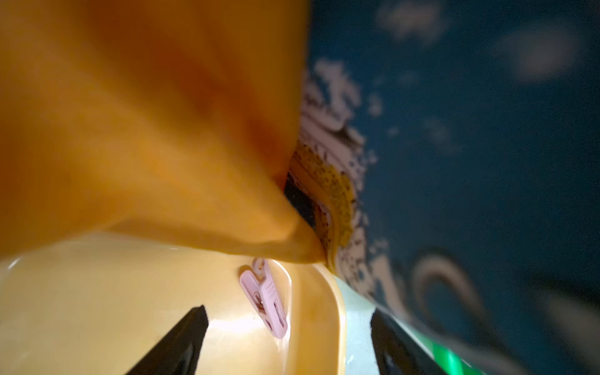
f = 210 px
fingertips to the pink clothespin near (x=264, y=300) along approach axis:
2.0 in
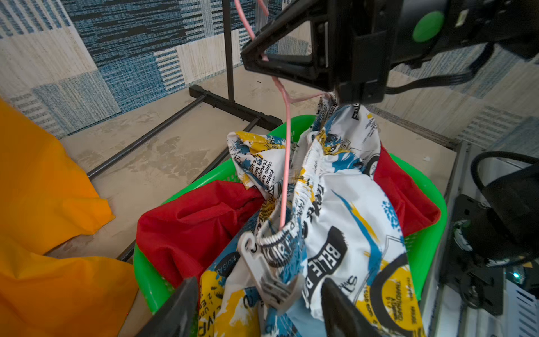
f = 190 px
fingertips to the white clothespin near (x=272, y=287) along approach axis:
0.5 in
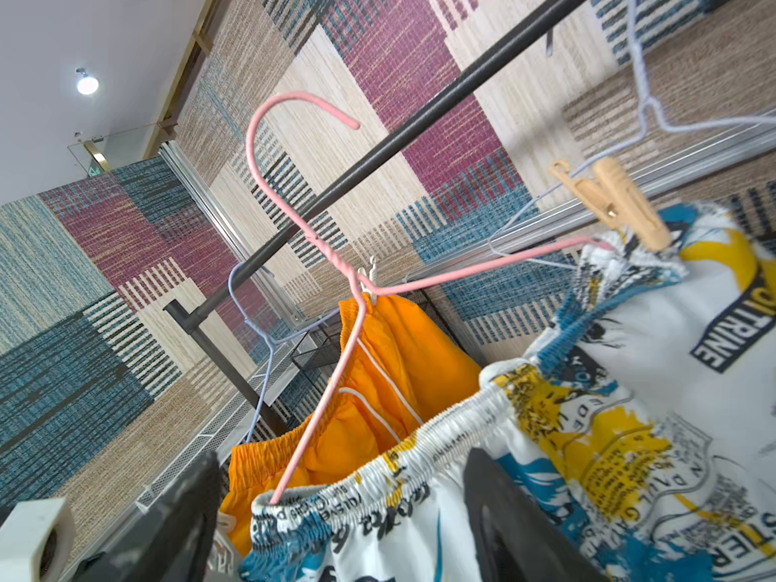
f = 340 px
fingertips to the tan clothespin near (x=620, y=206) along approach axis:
5.0 in
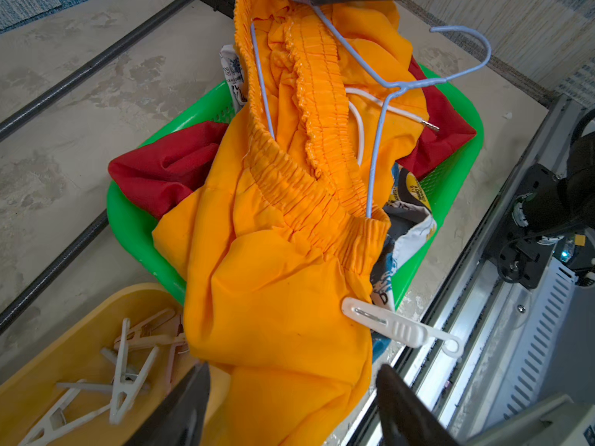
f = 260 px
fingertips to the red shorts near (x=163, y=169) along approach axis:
5.5 in
